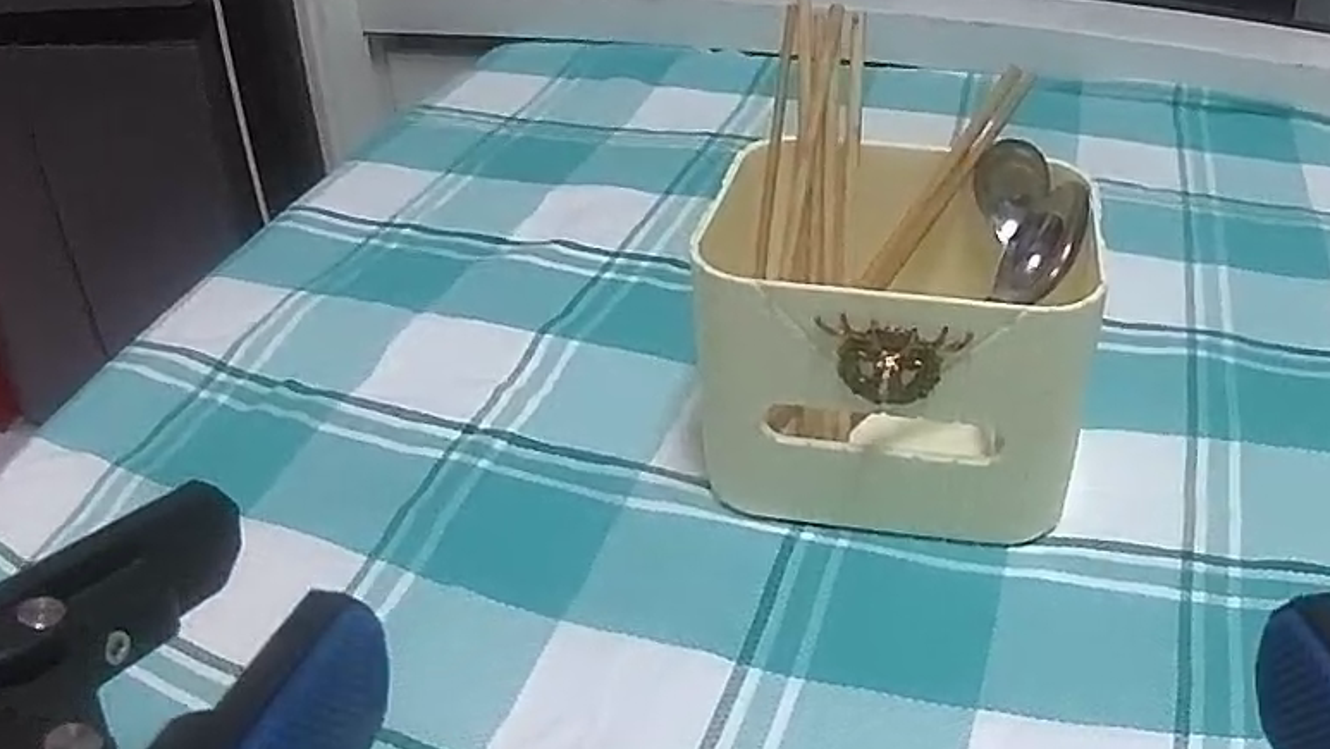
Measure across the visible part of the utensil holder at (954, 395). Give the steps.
Physical span ≈ 15.2 cm
Edges: (696, 321), (1087, 381)
Span in pixels = √((1087 − 696)² + (381 − 321)²) = 396 px
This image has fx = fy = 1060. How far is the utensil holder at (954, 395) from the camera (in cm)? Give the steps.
Depth = focal length × physical span ÷ span in pixels = 1060 × 15.2 ÷ 396 = 40.7 cm
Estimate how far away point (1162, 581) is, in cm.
41.6
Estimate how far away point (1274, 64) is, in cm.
79.2
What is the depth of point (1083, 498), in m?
0.459
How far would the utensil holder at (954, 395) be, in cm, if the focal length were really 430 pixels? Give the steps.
Depth = focal length × physical span ÷ span in pixels = 430 × 15.2 ÷ 396 = 16.5 cm
